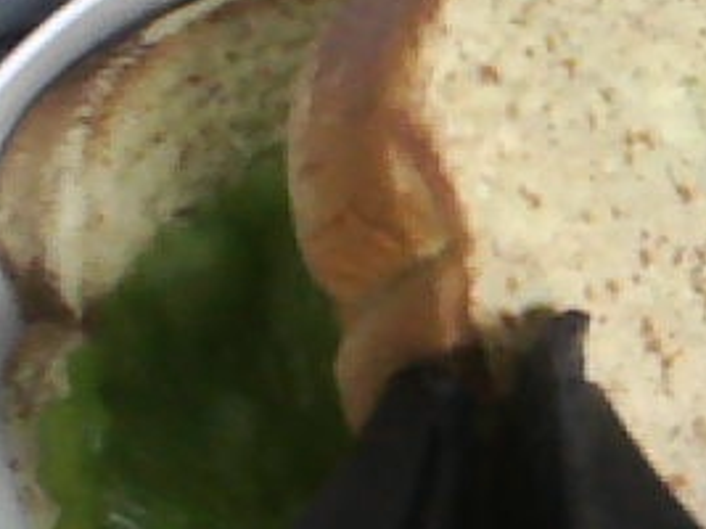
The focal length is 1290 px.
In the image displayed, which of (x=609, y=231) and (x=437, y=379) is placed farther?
(x=609, y=231)

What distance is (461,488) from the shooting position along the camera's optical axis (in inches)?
4.38

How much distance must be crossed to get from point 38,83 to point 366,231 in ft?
0.193

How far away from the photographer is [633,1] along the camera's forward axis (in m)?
0.153

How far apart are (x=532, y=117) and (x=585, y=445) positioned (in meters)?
0.044

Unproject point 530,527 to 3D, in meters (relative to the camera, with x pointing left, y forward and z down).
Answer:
(-0.014, 0.105, 0.021)

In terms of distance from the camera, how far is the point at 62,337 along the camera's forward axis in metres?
0.165

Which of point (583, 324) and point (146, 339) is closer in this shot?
point (583, 324)

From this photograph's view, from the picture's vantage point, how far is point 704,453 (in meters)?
0.149

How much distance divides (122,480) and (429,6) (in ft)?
0.234

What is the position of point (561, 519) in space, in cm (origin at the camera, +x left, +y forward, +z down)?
(-1.5, 9.3, 1.8)

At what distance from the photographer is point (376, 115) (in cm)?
12.5

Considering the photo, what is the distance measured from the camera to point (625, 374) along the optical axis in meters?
0.141

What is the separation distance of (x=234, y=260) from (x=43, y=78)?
0.033 m

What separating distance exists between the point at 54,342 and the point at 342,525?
0.080m

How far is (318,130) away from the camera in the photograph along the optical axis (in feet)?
0.438

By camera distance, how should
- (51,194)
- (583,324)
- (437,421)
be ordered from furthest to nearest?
1. (51,194)
2. (583,324)
3. (437,421)

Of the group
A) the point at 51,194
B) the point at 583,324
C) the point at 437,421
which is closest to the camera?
the point at 437,421

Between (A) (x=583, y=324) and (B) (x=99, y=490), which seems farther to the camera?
(B) (x=99, y=490)

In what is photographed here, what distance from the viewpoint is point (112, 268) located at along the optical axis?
0.164 meters

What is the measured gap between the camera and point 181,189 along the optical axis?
17.0cm

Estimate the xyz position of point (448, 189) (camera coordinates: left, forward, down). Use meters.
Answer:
(-0.009, 0.126, -0.007)
